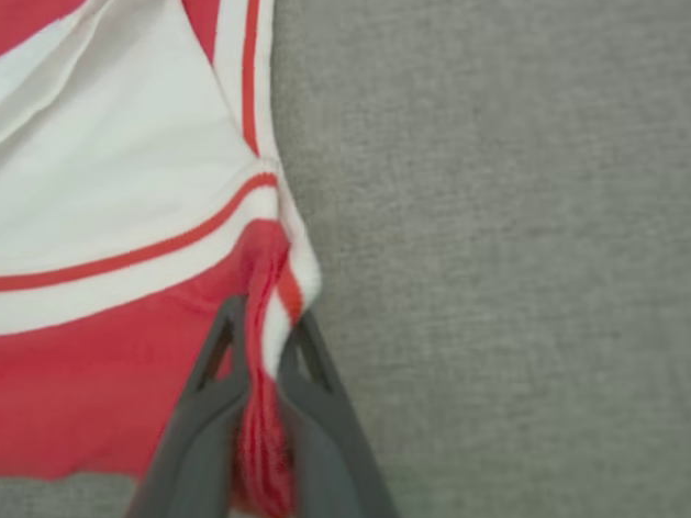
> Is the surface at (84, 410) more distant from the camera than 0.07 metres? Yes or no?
yes
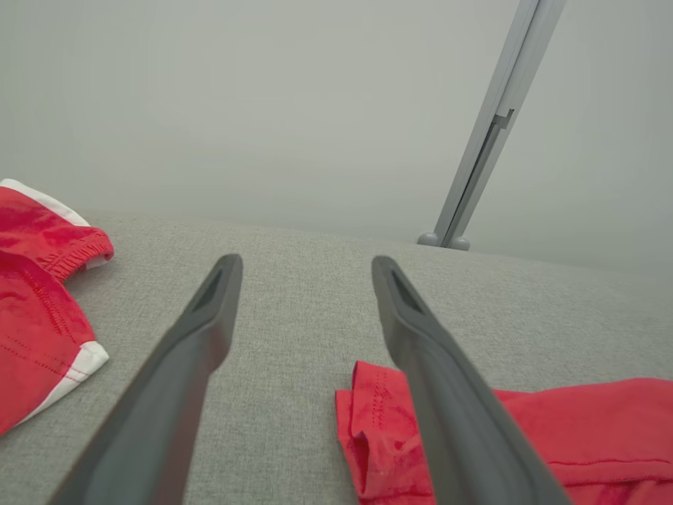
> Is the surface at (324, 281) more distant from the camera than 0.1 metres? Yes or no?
yes
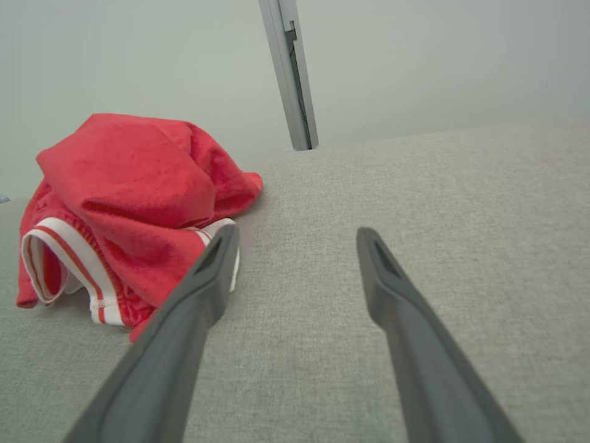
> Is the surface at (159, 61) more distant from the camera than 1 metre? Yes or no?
no
